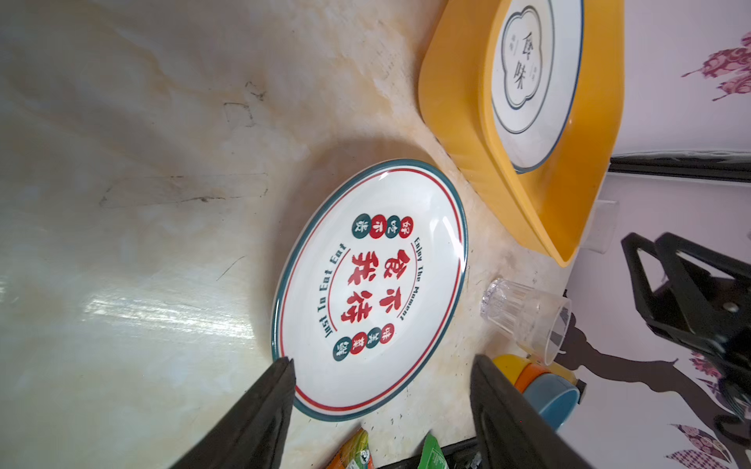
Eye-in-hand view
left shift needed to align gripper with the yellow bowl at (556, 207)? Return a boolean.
False
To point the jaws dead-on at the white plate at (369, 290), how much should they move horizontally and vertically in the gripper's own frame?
0.006 m to the left; 0.054 m down
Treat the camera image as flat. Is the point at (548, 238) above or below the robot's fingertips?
Above
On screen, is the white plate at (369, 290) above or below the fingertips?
Above
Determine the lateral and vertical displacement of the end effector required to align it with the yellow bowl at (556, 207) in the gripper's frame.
0.278 m to the right; 0.072 m down
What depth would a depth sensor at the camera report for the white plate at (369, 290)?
Approximately 0.214 m
